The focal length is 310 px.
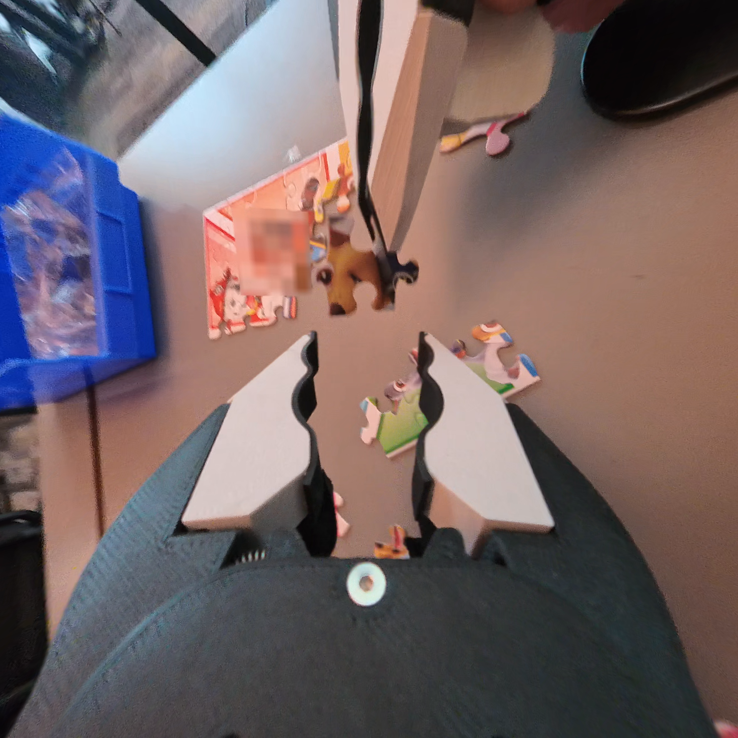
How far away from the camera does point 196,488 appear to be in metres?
0.068

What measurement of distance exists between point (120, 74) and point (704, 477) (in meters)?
2.853

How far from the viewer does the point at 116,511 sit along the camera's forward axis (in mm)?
347

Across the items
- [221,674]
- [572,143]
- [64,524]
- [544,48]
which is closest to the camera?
[221,674]

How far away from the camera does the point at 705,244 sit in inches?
5.15

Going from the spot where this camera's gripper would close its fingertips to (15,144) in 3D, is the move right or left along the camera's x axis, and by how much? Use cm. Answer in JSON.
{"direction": "left", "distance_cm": 31.0}

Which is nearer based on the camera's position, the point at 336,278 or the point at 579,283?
the point at 336,278

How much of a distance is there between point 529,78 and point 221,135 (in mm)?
278

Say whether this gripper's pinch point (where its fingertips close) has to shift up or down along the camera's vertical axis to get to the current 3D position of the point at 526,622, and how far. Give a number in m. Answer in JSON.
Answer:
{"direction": "down", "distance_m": 0.052}

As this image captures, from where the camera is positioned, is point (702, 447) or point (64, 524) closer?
point (702, 447)

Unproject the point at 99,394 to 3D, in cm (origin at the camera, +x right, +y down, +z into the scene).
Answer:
(-32.3, 3.1, 37.1)

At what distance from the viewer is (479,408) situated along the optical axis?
0.296 feet

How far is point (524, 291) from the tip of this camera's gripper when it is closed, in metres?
0.086

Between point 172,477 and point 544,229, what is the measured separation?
187mm

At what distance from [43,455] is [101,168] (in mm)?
406

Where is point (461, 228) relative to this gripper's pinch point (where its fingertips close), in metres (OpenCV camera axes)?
(0.053, -0.065, 0.027)

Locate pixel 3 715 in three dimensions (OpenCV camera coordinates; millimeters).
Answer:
(-1057, 1002, 895)

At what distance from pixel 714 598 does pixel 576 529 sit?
137mm

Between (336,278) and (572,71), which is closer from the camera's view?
(336,278)

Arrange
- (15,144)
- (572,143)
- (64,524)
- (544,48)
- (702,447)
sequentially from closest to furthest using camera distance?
1. (544,48)
2. (702,447)
3. (572,143)
4. (15,144)
5. (64,524)

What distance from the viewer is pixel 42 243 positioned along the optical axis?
28.5 centimetres

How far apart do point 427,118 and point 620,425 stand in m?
0.150

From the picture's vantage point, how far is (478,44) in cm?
9.2

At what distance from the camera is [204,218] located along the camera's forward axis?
285mm

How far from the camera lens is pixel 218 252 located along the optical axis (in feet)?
0.906

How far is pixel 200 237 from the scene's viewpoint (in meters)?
0.289

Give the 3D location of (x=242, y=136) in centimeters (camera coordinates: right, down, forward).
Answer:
(-10.8, -19.8, 26.4)
